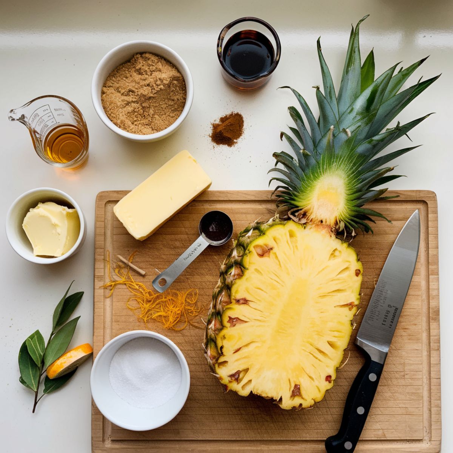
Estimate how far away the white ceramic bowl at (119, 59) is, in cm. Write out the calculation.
Opposite edges: (90, 91), (193, 91)
True size ≈ 11.6 cm
Size in pixels = 193 − 90 = 103 px
Focal length ≈ 430 px
Distance from the camera = focal length × true size ÷ size in pixels = 430 × 11.6 ÷ 103 = 48.4 cm
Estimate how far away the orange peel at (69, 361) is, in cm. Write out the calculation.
Opposite edges: (47, 376), (91, 346)
True size ≈ 6.2 cm
Size in pixels = √((91 − 47)² + (376 − 346)²) = 53 px
Distance from the camera = focal length × true size ÷ size in pixels = 430 × 6.2 ÷ 53 = 50.3 cm
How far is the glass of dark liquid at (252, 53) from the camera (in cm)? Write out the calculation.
Opposite edges: (248, 16), (248, 90)
True size ≈ 9.0 cm
Size in pixels = 90 − 16 = 74 px
Distance from the camera = focal length × true size ÷ size in pixels = 430 × 9.0 ÷ 74 = 52.3 cm
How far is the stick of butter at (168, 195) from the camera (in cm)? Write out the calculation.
Opposite edges: (124, 227), (200, 166)
True size ≈ 11.3 cm
Size in pixels = √((200 − 124)² + (227 − 166)²) = 97 px
Distance from the camera = focal length × true size ÷ size in pixels = 430 × 11.3 ÷ 97 = 50.1 cm
